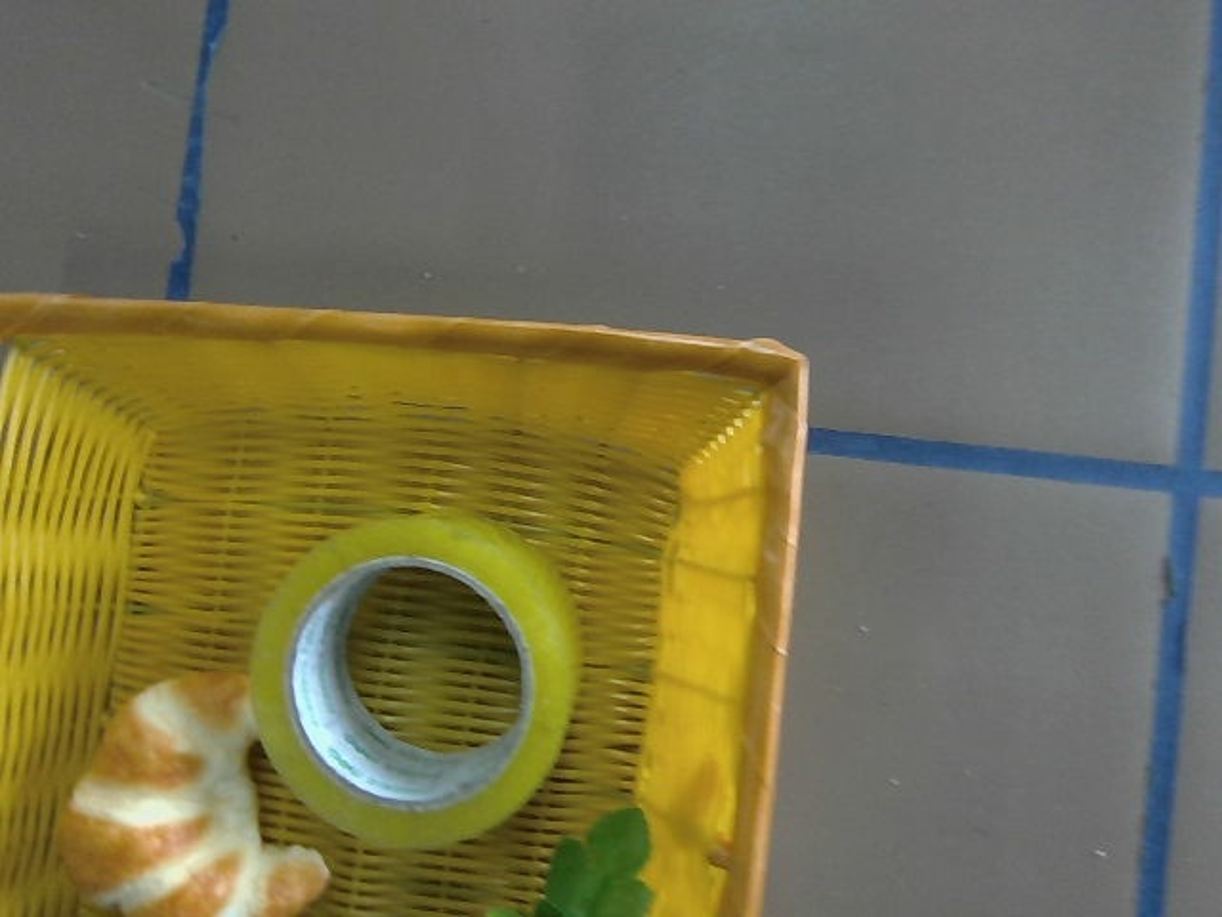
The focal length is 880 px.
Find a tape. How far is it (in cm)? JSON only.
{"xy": [396, 793], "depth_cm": 29.1}
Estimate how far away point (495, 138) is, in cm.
35.6
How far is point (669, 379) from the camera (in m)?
0.290
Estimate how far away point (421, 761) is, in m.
0.321
